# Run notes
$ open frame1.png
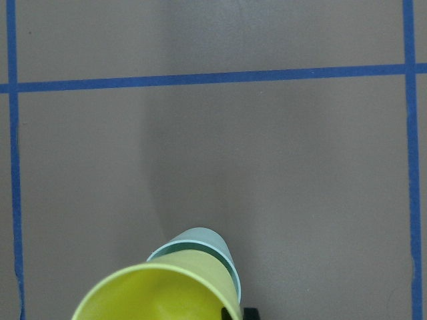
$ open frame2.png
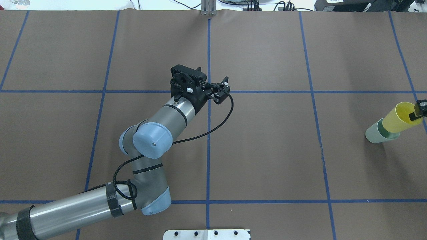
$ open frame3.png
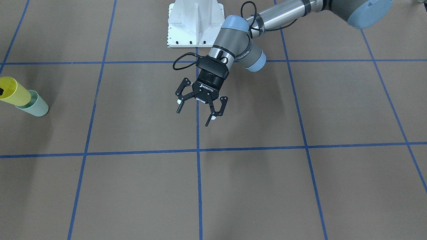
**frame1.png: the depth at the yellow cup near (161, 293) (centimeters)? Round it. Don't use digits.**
twenty-one centimetres

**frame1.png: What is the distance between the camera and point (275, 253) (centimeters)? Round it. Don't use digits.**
thirty-one centimetres

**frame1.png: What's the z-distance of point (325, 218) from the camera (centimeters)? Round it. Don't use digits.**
thirty-one centimetres

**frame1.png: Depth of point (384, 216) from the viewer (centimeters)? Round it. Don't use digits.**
thirty centimetres

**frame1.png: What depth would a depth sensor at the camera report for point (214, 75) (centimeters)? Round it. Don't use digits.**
thirty-one centimetres

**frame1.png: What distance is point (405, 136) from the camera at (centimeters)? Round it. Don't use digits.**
thirty centimetres

